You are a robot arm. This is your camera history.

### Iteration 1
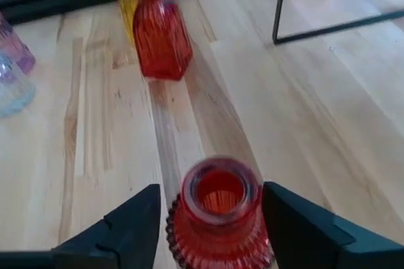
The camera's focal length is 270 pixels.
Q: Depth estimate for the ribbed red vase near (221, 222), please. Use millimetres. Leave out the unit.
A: 100

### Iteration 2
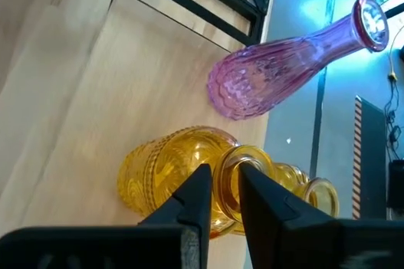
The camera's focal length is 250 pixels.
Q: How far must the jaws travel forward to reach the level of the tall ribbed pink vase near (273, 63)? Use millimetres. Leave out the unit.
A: 112
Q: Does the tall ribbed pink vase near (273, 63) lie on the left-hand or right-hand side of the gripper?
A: right
